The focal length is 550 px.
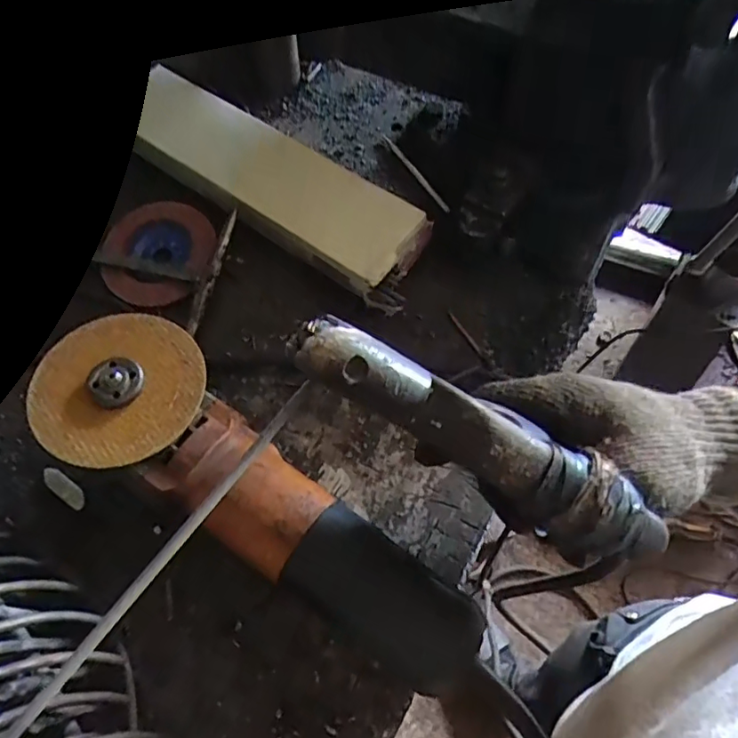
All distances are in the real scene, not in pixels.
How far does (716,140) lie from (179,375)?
389 millimetres

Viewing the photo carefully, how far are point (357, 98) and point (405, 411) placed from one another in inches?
17.62

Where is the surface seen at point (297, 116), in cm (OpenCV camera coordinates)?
(-7.0, -24.7, 54.0)

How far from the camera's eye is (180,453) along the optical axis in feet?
1.015

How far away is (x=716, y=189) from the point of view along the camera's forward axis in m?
0.450

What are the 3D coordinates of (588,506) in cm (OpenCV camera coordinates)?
(8.3, 5.2, 20.9)

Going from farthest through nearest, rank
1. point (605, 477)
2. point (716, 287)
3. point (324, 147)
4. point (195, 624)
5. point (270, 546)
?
point (716, 287)
point (324, 147)
point (195, 624)
point (270, 546)
point (605, 477)

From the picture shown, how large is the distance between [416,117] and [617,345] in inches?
42.20

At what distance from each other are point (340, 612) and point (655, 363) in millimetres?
1186

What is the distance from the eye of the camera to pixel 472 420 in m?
0.201

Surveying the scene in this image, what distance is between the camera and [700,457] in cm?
26.4

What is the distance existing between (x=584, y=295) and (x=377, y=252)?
16.0cm

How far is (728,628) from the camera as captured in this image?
278 millimetres

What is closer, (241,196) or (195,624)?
(195,624)

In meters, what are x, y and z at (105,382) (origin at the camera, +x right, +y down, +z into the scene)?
(-0.145, 0.008, 0.304)

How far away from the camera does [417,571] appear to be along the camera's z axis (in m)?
0.301

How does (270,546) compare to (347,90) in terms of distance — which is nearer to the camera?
(270,546)

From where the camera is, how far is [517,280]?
43.9cm

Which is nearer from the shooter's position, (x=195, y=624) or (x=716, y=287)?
(x=195, y=624)

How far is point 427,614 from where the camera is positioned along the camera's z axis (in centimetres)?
29.2

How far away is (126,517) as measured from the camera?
0.367 metres

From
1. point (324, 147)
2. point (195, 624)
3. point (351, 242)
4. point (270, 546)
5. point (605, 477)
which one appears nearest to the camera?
point (605, 477)

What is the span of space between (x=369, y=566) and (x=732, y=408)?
0.204m
